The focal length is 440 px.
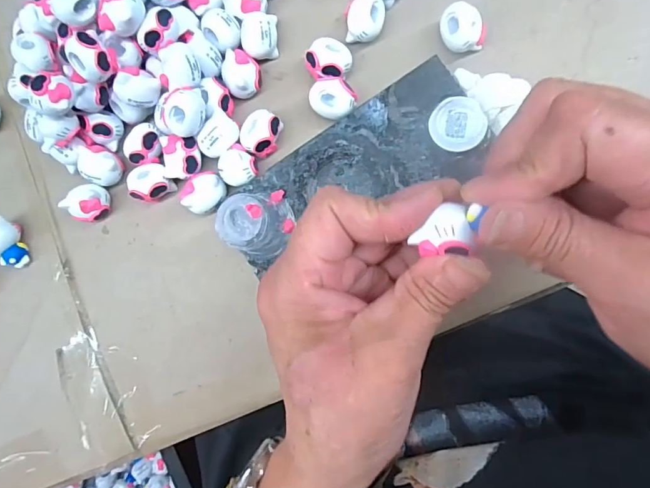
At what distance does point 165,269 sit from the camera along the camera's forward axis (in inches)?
10.66

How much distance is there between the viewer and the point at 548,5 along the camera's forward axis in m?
0.254

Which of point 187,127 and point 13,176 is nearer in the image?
point 187,127

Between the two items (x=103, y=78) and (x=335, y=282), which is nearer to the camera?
(x=335, y=282)

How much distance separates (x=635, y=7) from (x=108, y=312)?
35.3 centimetres

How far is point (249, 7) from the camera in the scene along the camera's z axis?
257mm

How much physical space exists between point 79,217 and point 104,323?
0.068 metres

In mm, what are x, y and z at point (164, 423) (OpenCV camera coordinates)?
(-100, 111, 274)

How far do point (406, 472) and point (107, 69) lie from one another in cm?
26.0

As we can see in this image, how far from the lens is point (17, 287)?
27.9cm

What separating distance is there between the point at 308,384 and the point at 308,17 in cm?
22.2

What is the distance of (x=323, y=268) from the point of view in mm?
162

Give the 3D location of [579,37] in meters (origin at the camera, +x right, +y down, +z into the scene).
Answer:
(0.140, -0.115, 0.250)

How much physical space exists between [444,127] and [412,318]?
0.119 m

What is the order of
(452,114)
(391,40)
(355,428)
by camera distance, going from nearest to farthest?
(355,428), (452,114), (391,40)

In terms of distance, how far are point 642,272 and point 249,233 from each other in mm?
150

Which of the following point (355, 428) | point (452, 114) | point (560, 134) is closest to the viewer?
point (560, 134)

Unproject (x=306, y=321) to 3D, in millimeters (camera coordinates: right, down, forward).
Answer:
(-7, 28, 163)

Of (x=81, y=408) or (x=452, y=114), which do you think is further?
(x=81, y=408)

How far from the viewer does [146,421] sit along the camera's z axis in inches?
10.81

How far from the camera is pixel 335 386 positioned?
159mm

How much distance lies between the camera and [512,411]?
0.254 metres

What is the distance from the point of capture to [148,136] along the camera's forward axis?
25.5 cm
